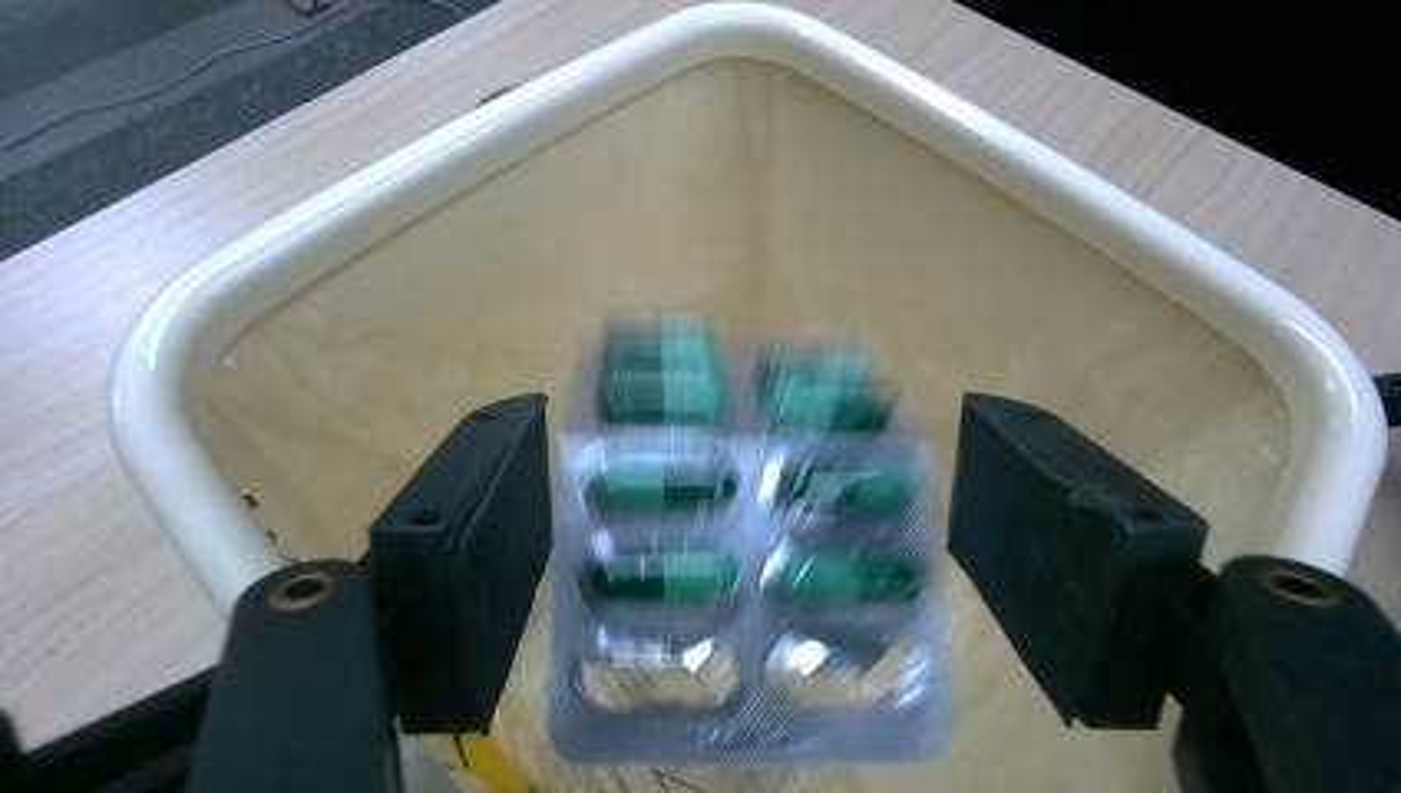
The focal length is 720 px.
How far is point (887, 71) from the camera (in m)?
0.153
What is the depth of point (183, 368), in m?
0.103
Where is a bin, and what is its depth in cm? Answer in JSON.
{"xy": [738, 173], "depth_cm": 19.1}
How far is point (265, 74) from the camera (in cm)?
132.9
